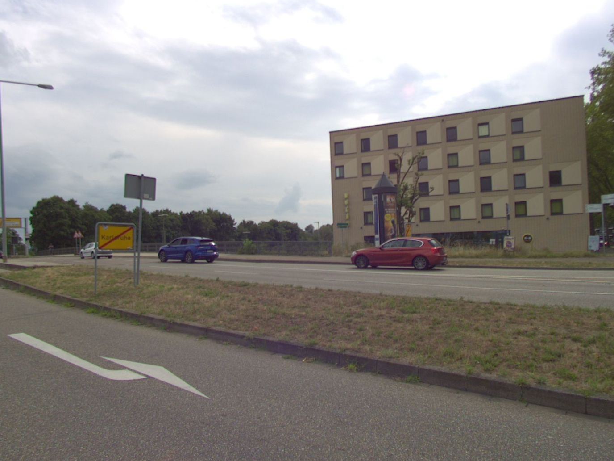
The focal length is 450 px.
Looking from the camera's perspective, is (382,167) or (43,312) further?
(382,167)

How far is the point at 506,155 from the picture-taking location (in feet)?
152

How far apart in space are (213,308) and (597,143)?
6293 cm

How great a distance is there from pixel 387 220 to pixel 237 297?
827 inches

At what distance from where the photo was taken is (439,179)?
48806mm

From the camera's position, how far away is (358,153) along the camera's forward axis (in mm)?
52043

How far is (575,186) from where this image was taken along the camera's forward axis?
44.2 m

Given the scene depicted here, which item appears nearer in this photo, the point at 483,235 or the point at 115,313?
the point at 115,313

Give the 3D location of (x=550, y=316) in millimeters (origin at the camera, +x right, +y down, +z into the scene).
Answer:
(3275, 1129, 6146)

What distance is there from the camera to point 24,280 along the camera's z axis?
14.8m

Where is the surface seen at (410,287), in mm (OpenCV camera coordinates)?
(2703, 1444, 11750)

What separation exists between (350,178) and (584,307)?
45.3 metres

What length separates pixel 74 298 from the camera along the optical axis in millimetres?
10619

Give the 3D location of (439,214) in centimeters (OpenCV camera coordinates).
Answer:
(1422, -163, 4875)

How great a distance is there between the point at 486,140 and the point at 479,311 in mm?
44693

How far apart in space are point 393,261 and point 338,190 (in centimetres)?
3354

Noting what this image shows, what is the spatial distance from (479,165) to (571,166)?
821 centimetres

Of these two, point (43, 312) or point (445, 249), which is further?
point (445, 249)

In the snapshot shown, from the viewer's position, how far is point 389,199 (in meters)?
29.2

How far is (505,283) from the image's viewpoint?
12731mm

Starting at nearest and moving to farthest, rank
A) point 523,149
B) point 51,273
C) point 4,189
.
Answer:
point 51,273 < point 4,189 < point 523,149

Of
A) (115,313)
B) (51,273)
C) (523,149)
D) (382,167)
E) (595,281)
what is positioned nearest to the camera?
(115,313)

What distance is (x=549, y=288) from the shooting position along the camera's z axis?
36.9 ft
